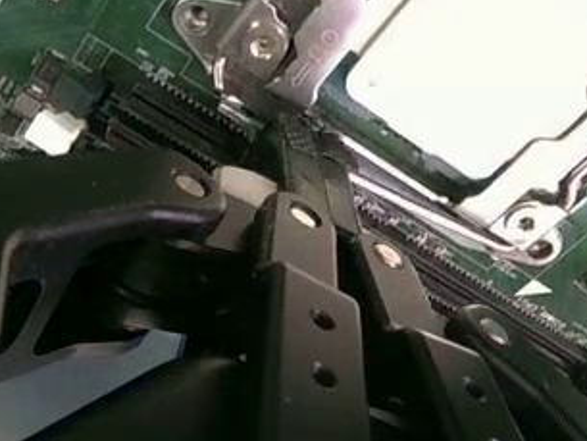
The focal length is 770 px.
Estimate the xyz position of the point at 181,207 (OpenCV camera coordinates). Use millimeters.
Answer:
(-15, -2, 104)

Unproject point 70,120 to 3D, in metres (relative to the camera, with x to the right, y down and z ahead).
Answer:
(-0.042, -0.019, 0.141)

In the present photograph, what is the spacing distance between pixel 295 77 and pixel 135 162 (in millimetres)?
48

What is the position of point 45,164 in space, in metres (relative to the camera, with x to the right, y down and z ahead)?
(-0.032, -0.007, 0.096)

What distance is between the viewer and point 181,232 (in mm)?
105

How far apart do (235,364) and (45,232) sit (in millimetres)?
27

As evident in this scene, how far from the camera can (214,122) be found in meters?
0.158

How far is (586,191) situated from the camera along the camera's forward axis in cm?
16.3

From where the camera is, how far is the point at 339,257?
125 millimetres

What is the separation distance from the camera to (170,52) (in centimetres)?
14.9

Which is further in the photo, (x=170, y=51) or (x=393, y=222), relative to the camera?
(x=393, y=222)

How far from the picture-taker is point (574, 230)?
0.578 ft

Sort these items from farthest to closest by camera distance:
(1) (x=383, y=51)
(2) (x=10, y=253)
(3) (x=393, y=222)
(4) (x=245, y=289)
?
(3) (x=393, y=222), (1) (x=383, y=51), (4) (x=245, y=289), (2) (x=10, y=253)

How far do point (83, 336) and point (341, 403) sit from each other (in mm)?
40

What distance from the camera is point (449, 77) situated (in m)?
0.145

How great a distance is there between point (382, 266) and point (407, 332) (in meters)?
0.021

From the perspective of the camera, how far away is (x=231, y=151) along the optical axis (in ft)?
0.524

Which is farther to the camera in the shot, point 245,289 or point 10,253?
point 245,289

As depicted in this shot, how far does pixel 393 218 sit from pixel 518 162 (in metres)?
0.030

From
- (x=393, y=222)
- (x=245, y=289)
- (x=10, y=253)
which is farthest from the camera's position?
(x=393, y=222)

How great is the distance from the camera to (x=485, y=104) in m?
0.149
